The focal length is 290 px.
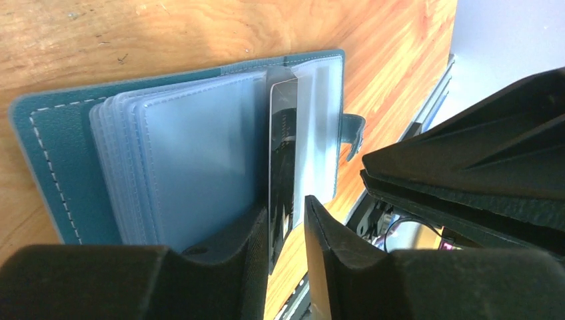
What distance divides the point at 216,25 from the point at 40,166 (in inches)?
2.72

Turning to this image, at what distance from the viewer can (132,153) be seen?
7.4 cm

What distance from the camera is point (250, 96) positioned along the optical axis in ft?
0.346

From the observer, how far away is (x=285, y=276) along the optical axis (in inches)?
7.80

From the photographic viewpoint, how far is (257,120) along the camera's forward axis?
0.113m

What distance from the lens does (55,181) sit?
71 millimetres

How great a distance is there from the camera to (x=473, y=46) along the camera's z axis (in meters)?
0.480

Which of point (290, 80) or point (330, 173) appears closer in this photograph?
point (290, 80)

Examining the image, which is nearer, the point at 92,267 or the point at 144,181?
the point at 92,267

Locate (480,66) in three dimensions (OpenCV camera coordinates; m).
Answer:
(0.333, -0.167, 0.493)

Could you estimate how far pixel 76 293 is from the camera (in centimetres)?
3.1

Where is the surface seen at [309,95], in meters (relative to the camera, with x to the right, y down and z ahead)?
(0.011, -0.034, 0.144)

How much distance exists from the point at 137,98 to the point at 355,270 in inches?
2.54

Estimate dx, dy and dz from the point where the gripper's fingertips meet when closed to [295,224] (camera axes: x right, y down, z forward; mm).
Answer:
(5, 16, 11)

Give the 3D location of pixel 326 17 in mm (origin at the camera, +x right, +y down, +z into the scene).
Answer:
(21, -79, 156)

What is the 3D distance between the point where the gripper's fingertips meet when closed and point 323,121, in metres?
0.049

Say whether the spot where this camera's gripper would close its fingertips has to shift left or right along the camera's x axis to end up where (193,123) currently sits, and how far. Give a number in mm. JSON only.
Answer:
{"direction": "left", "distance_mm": 27}

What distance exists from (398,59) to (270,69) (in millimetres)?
195

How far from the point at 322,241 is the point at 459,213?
61mm

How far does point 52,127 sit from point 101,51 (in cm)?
2.4

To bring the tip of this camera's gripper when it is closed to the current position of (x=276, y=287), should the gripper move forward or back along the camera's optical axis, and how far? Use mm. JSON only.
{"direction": "forward", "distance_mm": 42}

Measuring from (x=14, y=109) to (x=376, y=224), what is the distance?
1.022 ft

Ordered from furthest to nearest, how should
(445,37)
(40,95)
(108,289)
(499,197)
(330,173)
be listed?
(445,37)
(330,173)
(499,197)
(40,95)
(108,289)

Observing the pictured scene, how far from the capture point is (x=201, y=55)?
10.0 cm

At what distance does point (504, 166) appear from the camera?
10.1 cm

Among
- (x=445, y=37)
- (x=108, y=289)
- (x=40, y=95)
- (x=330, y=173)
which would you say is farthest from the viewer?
(x=445, y=37)

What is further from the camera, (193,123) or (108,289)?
(193,123)
